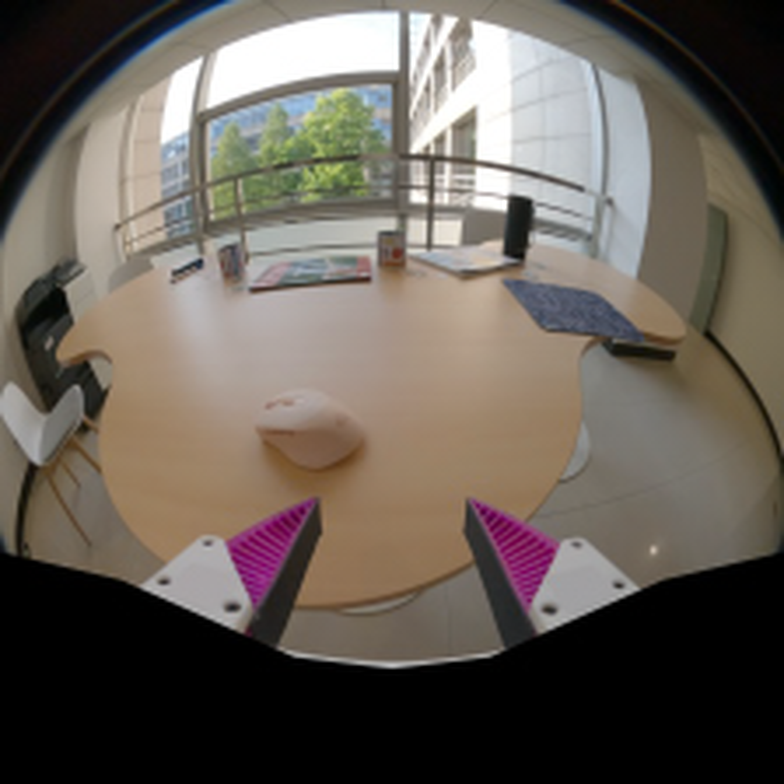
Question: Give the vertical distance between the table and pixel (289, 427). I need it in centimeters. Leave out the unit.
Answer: 3.6

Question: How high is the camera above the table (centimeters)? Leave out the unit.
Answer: 22.2

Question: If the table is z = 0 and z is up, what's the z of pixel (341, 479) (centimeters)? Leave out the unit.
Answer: 0.0

